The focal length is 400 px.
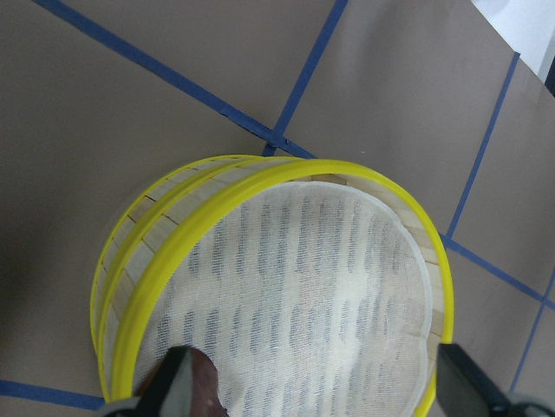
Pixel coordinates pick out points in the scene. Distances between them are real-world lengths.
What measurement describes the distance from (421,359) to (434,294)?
49 millimetres

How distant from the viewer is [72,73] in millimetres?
263

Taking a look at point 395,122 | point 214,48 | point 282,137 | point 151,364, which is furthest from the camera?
point 395,122

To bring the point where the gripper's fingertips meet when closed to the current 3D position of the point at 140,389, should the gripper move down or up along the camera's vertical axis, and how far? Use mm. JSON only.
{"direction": "down", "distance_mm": 38}

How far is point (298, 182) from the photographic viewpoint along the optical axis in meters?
0.242

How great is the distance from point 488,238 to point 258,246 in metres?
0.361

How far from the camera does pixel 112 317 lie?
0.207m

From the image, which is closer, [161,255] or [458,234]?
[161,255]

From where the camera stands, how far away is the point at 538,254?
0.543 meters

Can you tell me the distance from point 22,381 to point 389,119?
1.209 ft

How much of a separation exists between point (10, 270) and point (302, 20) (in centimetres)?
28.6

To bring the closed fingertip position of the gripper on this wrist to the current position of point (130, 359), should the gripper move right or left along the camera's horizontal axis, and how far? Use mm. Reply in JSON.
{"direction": "left", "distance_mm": 81}

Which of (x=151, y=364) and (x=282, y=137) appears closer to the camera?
(x=151, y=364)

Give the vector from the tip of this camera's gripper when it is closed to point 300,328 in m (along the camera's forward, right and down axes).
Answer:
(0.108, 0.001, 0.022)

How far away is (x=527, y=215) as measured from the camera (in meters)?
0.520

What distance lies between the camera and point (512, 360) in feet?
1.784

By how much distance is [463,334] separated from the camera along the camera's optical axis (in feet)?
1.601

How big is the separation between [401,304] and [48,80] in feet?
0.945

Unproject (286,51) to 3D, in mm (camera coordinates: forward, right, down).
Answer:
(332, 4, -129)

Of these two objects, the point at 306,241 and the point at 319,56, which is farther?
the point at 319,56

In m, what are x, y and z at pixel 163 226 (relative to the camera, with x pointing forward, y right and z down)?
(0.214, -0.063, 0.010)

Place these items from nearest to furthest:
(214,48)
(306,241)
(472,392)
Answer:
(472,392) → (306,241) → (214,48)

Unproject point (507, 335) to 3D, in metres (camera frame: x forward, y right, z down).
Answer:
(0.532, 0.301, 0.170)

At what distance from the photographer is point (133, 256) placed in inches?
8.61

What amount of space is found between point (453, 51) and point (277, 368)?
1.189ft

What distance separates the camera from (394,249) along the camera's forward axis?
0.288 m

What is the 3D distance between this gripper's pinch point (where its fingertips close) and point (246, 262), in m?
0.092
